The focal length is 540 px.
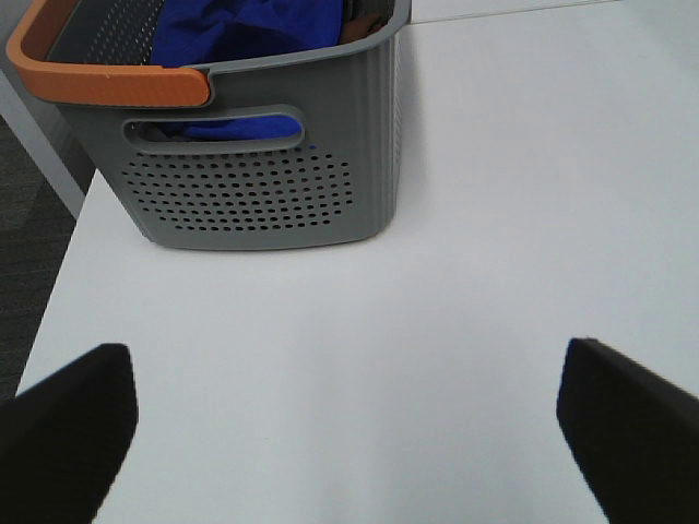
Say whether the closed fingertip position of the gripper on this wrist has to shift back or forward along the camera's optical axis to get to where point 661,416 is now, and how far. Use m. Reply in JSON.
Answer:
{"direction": "back", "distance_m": 0.033}

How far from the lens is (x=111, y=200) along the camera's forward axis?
525 mm

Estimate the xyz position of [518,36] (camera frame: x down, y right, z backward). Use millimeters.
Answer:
(-240, 203, -646)

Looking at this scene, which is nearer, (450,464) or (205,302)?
(450,464)

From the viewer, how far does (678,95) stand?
551 millimetres

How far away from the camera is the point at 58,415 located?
0.090m

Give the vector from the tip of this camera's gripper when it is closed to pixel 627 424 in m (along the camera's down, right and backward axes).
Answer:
(0.001, 0.050, 0.024)

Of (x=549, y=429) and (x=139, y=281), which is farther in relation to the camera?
(x=139, y=281)

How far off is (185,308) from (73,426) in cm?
35.3

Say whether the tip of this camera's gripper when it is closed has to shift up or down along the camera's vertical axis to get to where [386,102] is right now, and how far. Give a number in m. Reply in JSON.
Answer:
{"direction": "up", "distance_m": 0.122}

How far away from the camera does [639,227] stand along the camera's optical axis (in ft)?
1.473

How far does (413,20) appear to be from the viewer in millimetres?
691

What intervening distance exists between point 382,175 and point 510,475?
22.1 cm

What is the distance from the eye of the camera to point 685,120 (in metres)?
0.526

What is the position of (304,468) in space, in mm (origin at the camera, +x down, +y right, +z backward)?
(148, -28, -349)

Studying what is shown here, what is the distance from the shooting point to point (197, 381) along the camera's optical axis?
394 millimetres

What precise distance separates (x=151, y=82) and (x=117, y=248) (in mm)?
215

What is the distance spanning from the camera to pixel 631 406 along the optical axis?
0.096 metres

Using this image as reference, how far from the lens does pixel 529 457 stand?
1.119 ft

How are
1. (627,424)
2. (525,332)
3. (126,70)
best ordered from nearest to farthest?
(627,424) → (126,70) → (525,332)

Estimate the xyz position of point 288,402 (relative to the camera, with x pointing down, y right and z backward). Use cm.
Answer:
(11.5, -4.1, -37.8)

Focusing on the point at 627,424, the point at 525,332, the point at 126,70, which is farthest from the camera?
the point at 525,332

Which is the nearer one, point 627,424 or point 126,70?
point 627,424

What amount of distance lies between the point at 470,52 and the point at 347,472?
0.487m

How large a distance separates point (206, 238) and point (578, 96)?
403mm

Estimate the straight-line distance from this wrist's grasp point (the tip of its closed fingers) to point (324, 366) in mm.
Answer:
280

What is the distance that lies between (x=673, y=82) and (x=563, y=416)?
568 millimetres
